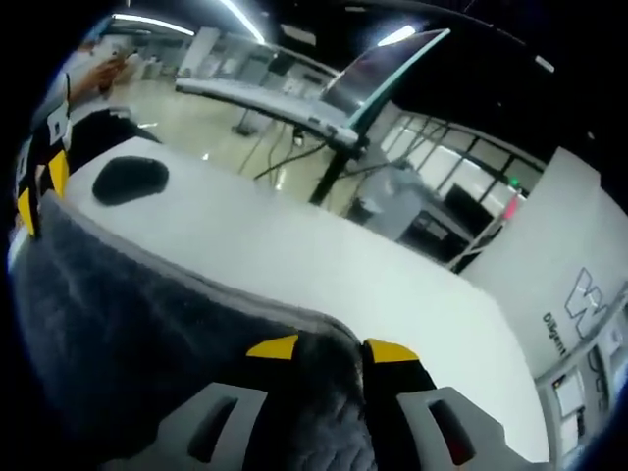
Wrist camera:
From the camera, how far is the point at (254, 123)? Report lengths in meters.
The point at (254, 123) sits about 2.866 m away.
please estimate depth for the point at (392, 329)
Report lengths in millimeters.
215 mm, roughly.
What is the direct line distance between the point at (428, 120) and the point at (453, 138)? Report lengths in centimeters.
102.0 cm or so.
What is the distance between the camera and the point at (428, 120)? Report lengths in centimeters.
Around 391.7 cm.
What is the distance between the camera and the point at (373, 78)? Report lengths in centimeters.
I'd say 23.9 cm.
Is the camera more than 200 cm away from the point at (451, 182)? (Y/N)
Y
